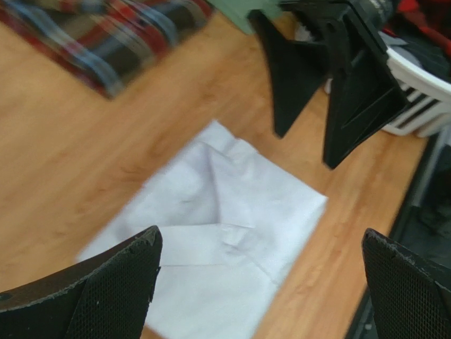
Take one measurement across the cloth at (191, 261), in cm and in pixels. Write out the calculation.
Physical size ~ 26.5 cm
Edges: (146, 325), (265, 158)
Size in the image = sqrt((265 - 146)**2 + (325 - 158)**2) = 205 px
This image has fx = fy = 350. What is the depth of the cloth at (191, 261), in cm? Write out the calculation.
Distance = focal length * physical size / size in the image = 350 * 26.5 / 205 = 45.2 cm
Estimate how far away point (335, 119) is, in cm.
26.0
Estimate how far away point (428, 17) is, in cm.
56.7
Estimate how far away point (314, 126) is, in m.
0.588
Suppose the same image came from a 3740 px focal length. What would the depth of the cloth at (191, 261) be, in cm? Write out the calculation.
Distance = focal length * physical size / size in the image = 3740 * 26.5 / 205 = 483.5 cm
